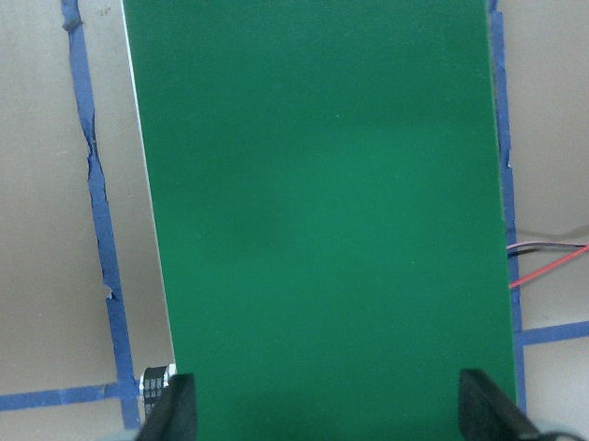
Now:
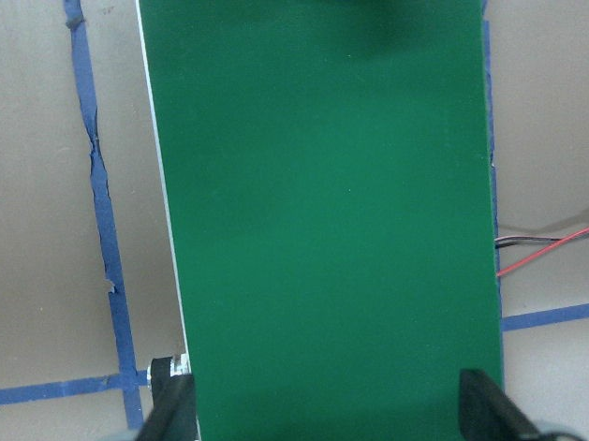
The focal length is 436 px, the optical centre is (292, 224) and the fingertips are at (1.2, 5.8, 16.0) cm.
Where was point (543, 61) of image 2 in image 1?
[562, 54]
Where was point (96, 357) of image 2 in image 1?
[94, 365]
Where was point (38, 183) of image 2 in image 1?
[37, 186]
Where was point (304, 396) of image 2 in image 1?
[305, 406]
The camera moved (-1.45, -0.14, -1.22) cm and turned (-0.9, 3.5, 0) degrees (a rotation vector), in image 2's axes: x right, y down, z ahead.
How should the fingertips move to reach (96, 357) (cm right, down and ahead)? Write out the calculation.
In image 1: (94, 365)
Lens distortion: small
Without the rotation = (94, 365) rotated by (0.9, -3.5, 0) degrees = (62, 362)
Parallax in x = 62 − 96 = -34 px
Pixels from centre = 62 − 292 = -230 px
Depth = (focal length × move right − pixels from centre × move ahead) ÷ parallax = (436 × (-1.45) − (-230) × (-1.22)) ÷ (-34) = (-632.2 − 280.6) ÷ (-34) = -912.8 ÷ (-34) = 26.8 cm
Right of the camera = (x − centre x) × depth ÷ focal length = (96 − 292) × 26.8 ÷ 436 = -12.0 cm
Down from the camera = (y − centre y) × depth ÷ focal length = (357 − 224) × 26.8 ÷ 436 = 8.2 cm
Offset = (right, down, depth) − fingertips = (-12.0, 8.2, 26.8) − (1.2, 5.8, 16.0) = (-13.2, 2.4, 10.8) cm
Would closing now pinch that exact spot? no
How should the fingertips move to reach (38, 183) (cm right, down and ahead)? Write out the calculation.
In image 1: (37, 186)
Lens distortion: small
Without the rotation = (37, 186) rotated by (0.9, -3.5, 0) degrees = (-1, 177)
Parallax in x = -1 − 38 = -39 px
Pixels from centre = -1 − 292 = -293 px
Depth = (focal length × move right − pixels from centre × move ahead) ÷ parallax = (436 × (-1.45) − (-293) × (-1.22)) ÷ (-39) = (-632.2 − 357.46) ÷ (-39) = -989.66 ÷ (-39) = 25.4 cm
Right of the camera = (x − centre x) × depth ÷ focal length = (38 − 292) × 25.4 ÷ 436 = -14.8 cm
Down from the camera = (y − centre y) × depth ÷ focal length = (183 − 224) × 25.4 ÷ 436 = -2.4 cm
Offset = (right, down, depth) − fingertips = (-14.8, -2.4, 25.4) − (1.2, 5.8, 16.0) = (-16.0, -8.2, 9.4) cm
Would closing now pinch that exact spot? no
